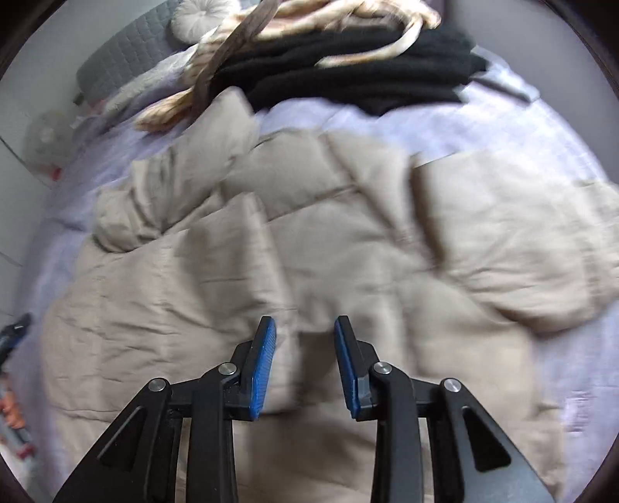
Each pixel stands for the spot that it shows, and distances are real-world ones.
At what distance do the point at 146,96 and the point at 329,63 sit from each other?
76.6 cm

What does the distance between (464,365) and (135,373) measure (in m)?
0.208

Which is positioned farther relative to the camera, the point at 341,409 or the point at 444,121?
the point at 444,121

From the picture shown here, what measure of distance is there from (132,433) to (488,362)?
0.541ft

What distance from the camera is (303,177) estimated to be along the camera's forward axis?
158mm

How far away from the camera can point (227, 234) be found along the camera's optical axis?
145 mm

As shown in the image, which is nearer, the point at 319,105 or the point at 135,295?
the point at 135,295

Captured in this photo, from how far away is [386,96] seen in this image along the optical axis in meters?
0.235

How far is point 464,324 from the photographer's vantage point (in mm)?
110

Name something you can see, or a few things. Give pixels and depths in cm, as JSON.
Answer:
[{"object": "large beige quilted coat", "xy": [317, 247], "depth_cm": 13.7}]

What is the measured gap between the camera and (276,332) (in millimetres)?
120

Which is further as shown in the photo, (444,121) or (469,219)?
(444,121)

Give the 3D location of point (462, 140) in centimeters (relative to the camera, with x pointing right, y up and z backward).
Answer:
(19.6, 15.5, -22.0)

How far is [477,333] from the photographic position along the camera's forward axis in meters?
0.107

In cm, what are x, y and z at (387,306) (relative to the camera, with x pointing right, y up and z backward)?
(4.2, -2.1, -11.8)

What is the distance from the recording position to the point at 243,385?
0.232ft

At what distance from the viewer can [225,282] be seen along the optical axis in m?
0.135

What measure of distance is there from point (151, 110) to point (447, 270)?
57.7cm
